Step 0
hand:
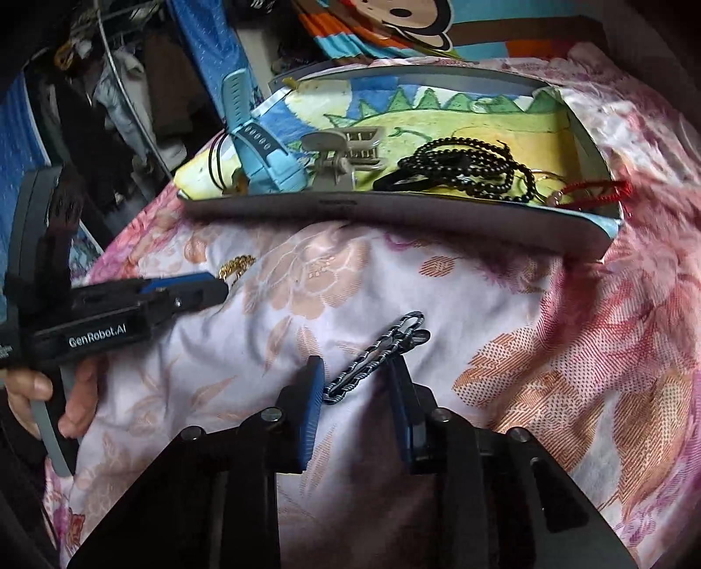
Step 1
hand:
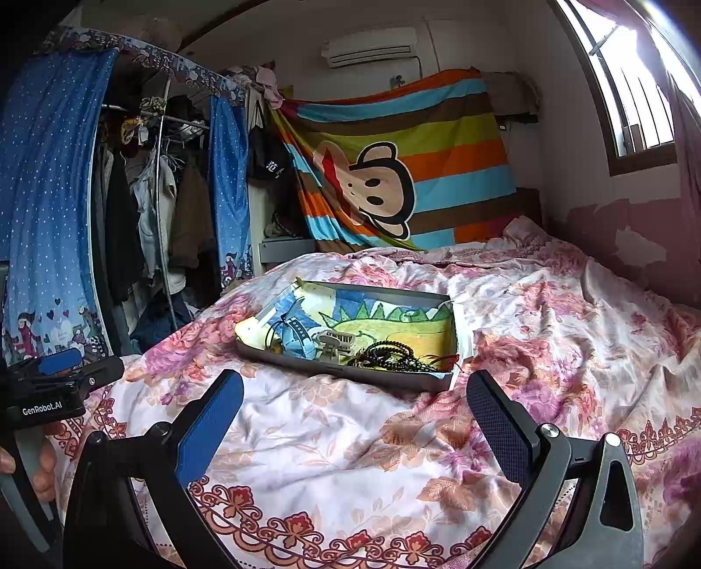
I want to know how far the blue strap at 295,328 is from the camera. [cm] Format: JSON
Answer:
{"value_cm": 50.4}
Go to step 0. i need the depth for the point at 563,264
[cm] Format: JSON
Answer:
{"value_cm": 12.2}
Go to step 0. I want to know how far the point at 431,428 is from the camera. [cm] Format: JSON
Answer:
{"value_cm": 7.0}
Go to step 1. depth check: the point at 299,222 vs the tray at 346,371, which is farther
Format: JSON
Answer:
{"value": "point at 299,222"}
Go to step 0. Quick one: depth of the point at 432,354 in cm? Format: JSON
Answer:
{"value_cm": 11.7}
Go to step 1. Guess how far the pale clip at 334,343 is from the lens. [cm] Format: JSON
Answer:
{"value_cm": 40.4}
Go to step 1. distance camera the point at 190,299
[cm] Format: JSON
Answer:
{"value_cm": 129.0}
